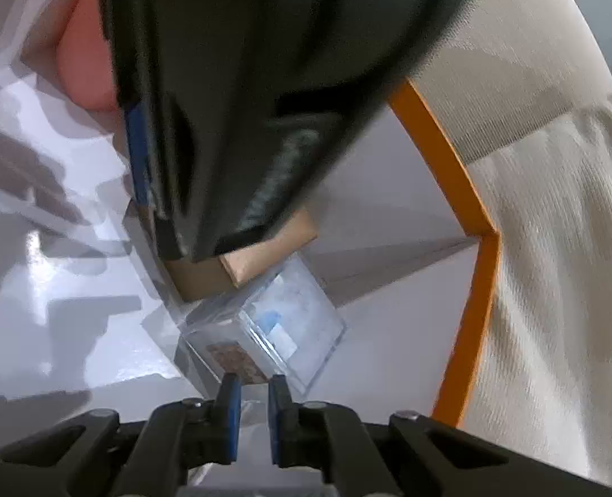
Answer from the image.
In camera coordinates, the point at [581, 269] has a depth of 23 centimetres.
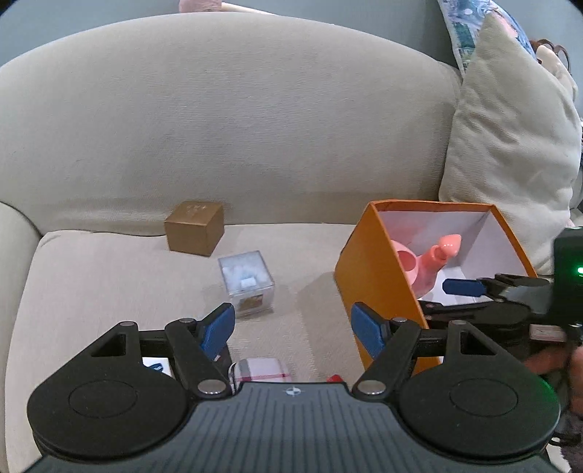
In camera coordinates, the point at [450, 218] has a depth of 30 centimetres.
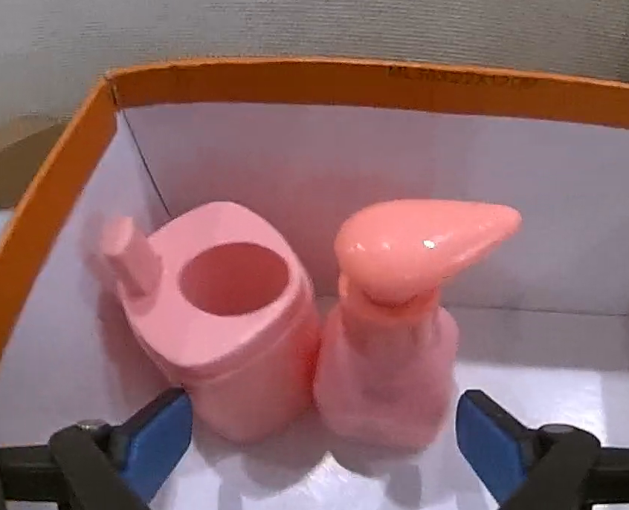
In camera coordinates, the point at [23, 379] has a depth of 11 centimetres.
